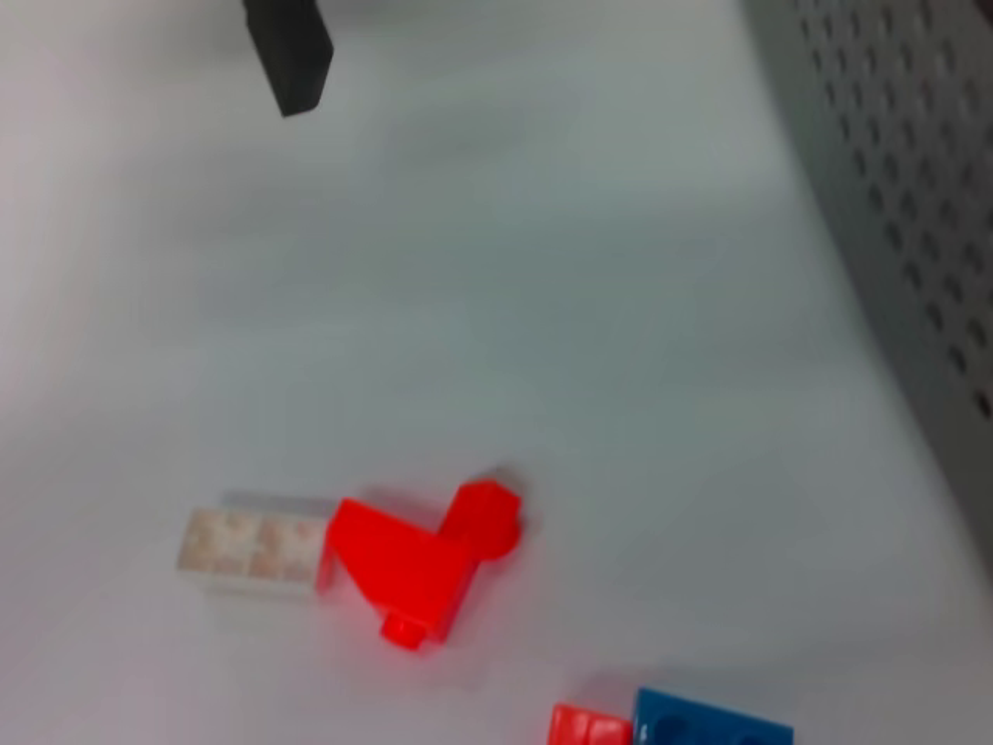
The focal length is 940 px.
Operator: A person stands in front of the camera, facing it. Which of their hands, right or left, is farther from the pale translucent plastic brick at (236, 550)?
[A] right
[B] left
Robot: B
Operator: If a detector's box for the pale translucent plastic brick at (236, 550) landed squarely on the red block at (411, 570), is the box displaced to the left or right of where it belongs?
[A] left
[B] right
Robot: B
